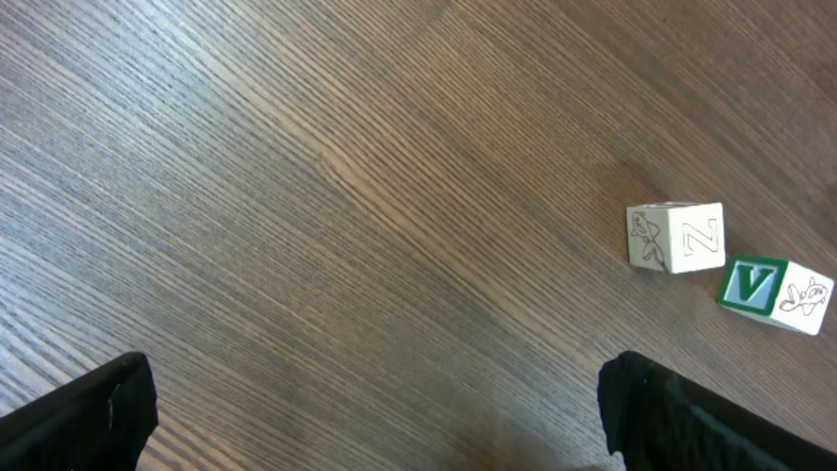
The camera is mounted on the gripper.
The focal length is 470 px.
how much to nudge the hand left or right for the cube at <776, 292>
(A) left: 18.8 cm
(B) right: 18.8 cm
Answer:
B
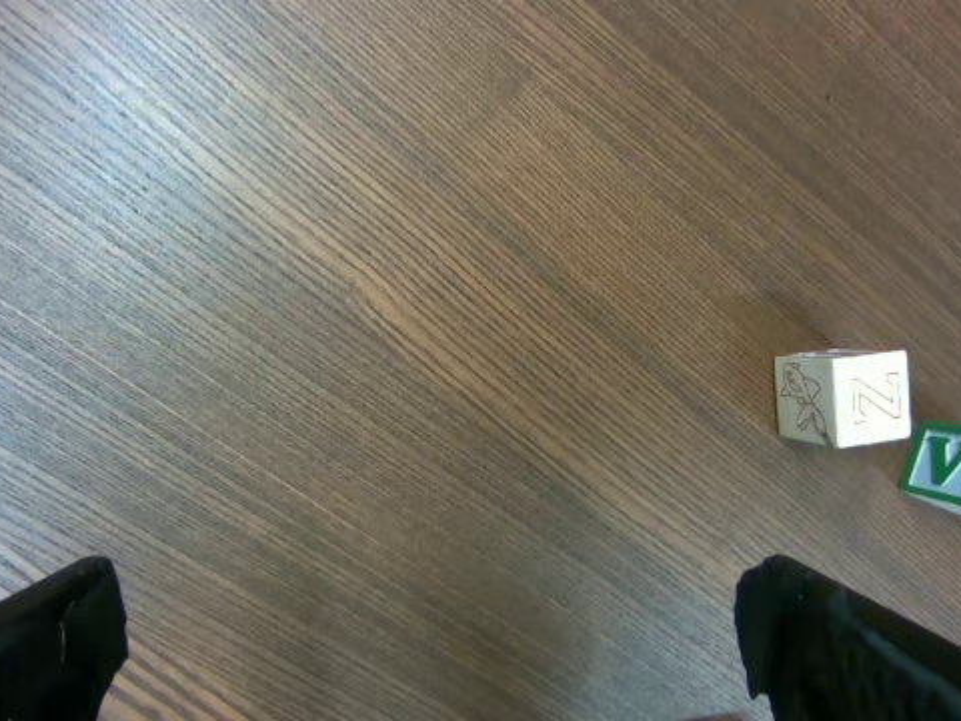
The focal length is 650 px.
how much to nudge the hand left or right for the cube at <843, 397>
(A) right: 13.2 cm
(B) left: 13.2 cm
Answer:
A
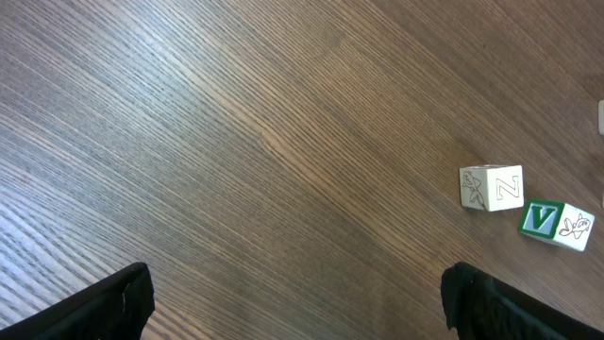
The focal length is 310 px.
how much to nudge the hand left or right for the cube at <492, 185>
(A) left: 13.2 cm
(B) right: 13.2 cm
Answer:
B
